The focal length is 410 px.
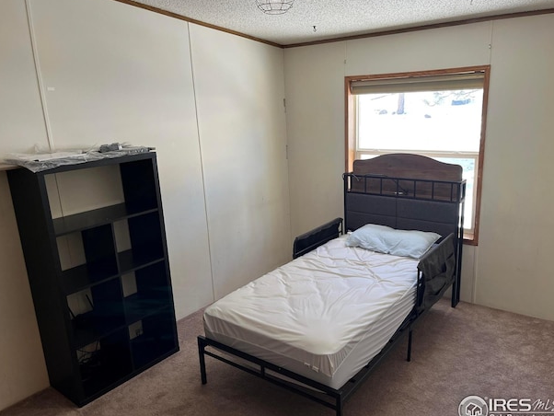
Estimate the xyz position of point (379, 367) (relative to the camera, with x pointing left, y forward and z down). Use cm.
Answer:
(-70, 277, 109)

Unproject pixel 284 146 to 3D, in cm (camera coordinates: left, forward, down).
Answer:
(-9, 449, -67)

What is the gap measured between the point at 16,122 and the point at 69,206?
0.59 m

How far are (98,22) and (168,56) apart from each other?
0.58 m

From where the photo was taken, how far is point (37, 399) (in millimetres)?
2576

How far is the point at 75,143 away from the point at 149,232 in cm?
76

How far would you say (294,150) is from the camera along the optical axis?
14.7ft

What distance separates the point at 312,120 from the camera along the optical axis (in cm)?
427

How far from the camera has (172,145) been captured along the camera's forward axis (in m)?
3.25

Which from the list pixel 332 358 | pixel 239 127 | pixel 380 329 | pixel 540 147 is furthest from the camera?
pixel 239 127

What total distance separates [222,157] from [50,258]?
1793 mm

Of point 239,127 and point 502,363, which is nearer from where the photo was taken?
point 502,363

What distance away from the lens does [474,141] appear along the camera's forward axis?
356 centimetres

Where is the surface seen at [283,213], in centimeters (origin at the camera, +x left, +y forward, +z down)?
(-8, 459, 6)

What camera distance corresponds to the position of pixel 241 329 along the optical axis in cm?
238

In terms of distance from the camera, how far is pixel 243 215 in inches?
159

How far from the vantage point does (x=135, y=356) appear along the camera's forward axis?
293 centimetres

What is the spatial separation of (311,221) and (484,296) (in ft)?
6.05

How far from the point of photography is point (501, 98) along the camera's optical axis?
326 centimetres

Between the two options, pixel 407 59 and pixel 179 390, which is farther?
pixel 407 59

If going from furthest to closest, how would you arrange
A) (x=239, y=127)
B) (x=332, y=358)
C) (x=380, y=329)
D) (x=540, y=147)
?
1. (x=239, y=127)
2. (x=540, y=147)
3. (x=380, y=329)
4. (x=332, y=358)

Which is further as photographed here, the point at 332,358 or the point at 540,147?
the point at 540,147

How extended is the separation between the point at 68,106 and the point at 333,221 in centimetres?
237
